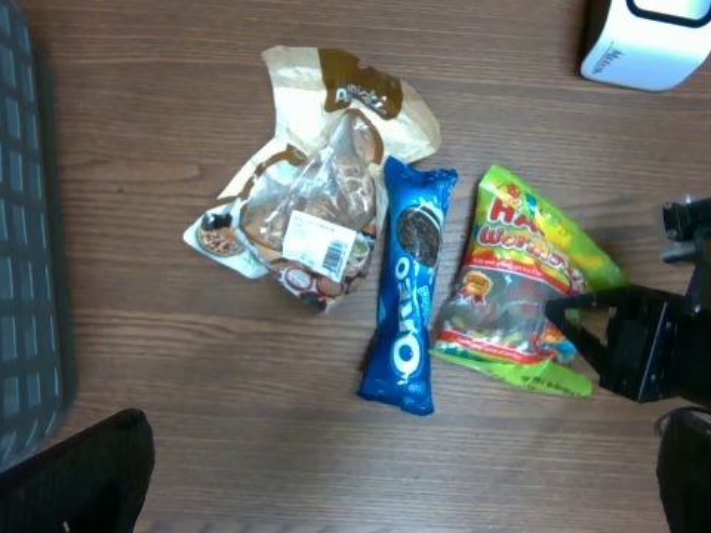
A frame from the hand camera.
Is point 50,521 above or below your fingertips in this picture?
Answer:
Below
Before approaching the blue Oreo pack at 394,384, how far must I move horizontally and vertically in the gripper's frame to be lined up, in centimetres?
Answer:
0.3 cm left, 16.4 cm down
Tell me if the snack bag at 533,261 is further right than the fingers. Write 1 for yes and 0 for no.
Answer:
1
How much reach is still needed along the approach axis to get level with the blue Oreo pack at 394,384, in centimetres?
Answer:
Approx. 21.4 cm
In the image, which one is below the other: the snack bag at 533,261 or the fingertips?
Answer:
The fingertips
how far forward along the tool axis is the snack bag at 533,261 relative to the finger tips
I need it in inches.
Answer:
Approx. 10.6 in
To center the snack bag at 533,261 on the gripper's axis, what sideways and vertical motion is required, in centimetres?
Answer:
10.5 cm right, 8.9 cm down
